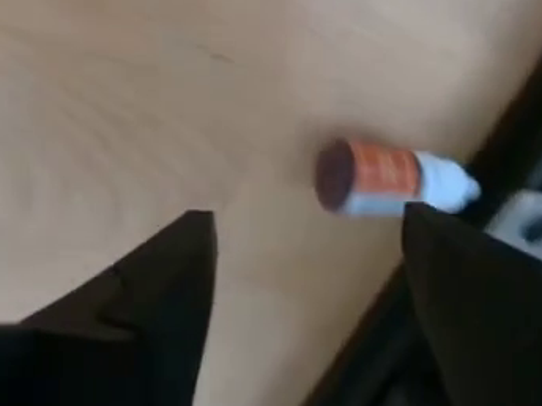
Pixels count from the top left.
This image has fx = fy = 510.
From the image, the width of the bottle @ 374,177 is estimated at 1.6cm.
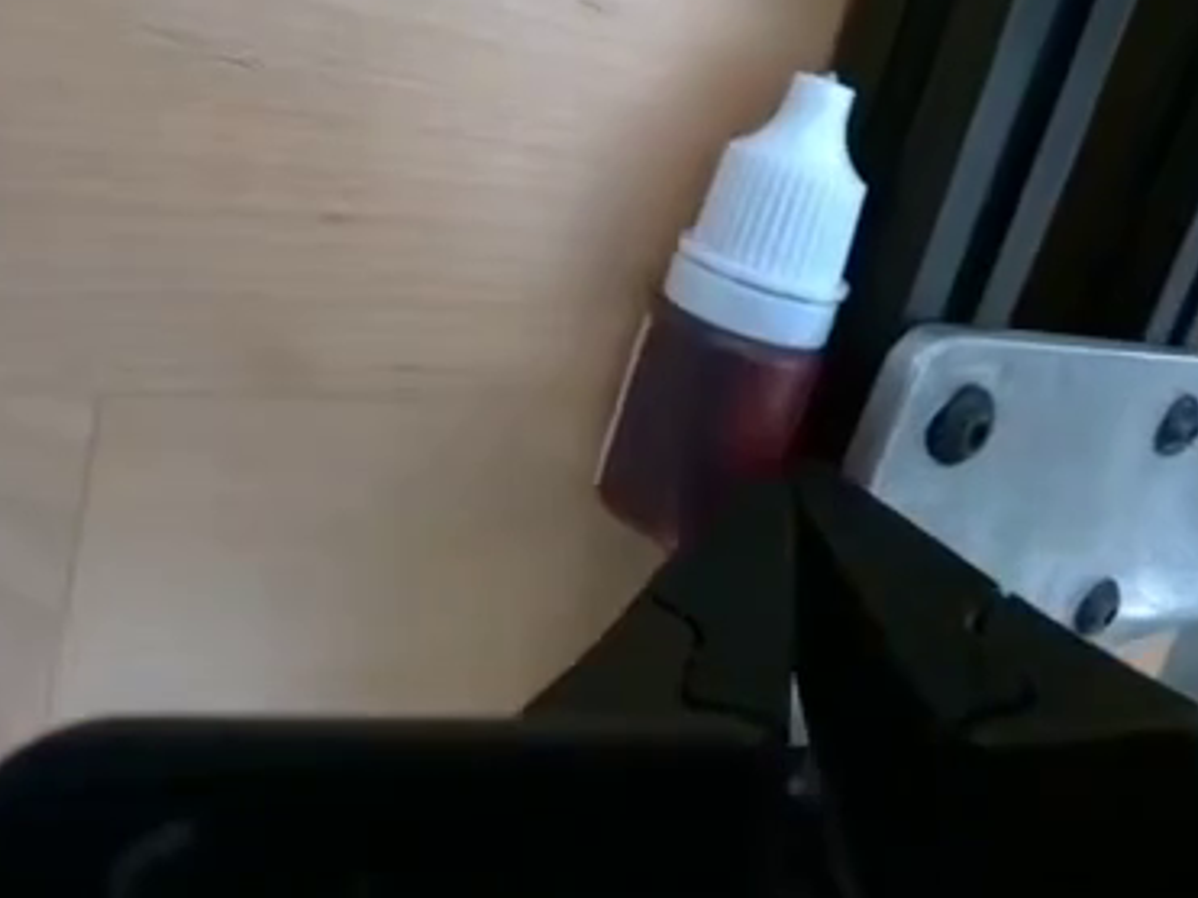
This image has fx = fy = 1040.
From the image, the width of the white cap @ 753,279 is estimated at 1.6cm.
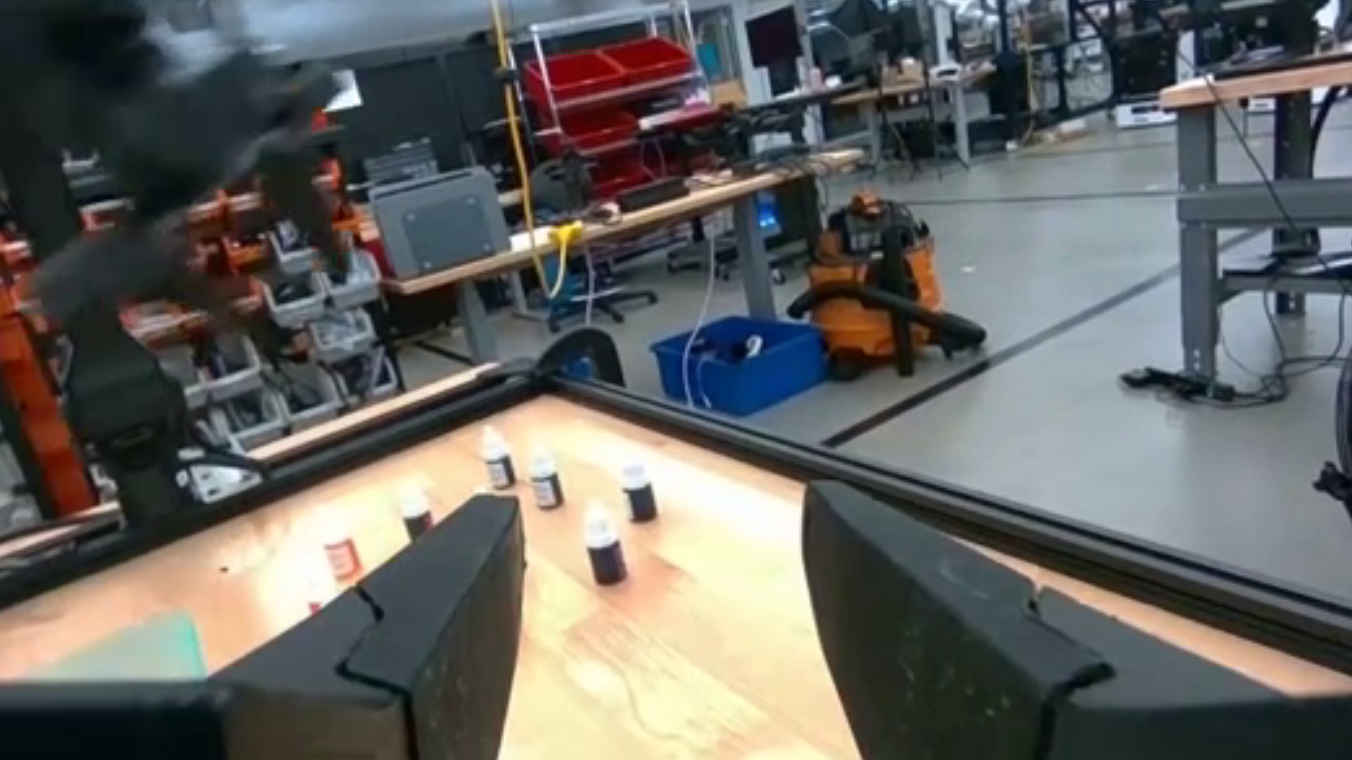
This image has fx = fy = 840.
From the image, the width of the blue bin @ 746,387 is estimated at 57.4cm.
